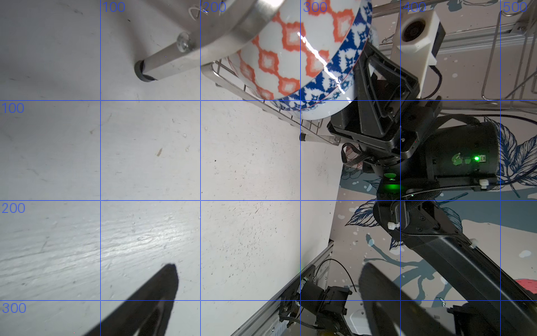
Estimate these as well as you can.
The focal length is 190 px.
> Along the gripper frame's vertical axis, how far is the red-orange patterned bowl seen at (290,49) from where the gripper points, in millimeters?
Up: 94 millimeters
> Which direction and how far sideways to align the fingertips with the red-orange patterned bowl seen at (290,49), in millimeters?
Right: 16 millimeters
